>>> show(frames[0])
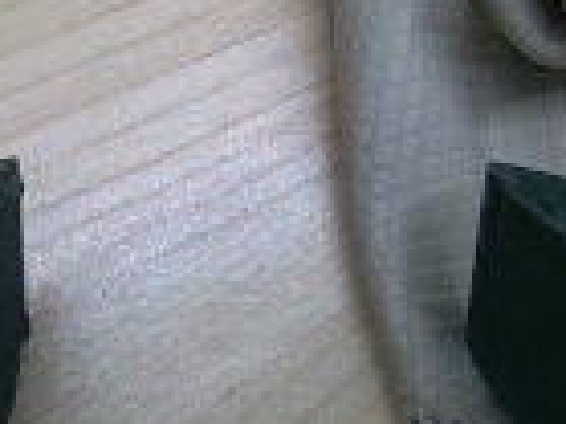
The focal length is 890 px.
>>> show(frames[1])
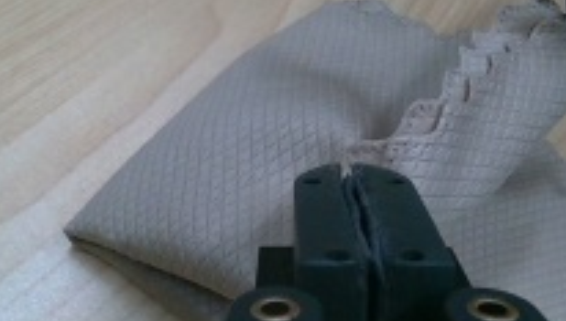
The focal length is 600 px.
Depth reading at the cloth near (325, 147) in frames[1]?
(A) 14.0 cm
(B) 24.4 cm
A
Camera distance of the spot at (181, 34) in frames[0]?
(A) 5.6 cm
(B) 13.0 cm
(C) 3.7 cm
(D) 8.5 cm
B
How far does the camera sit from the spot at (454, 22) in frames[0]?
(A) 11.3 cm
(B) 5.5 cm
A
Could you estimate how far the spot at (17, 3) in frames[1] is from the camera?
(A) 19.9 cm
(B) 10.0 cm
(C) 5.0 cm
A
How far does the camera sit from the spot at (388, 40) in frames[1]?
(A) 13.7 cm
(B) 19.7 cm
B
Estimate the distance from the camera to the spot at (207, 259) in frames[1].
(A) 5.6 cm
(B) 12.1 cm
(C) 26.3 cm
B
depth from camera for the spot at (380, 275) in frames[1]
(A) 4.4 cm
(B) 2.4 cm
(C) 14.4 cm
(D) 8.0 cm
D
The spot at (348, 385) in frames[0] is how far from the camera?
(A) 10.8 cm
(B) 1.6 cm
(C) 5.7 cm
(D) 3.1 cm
A
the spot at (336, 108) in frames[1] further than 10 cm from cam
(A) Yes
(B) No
A
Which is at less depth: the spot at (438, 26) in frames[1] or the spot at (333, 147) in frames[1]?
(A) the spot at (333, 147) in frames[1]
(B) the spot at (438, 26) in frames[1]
A
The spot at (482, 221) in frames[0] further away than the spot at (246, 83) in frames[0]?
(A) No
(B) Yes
A
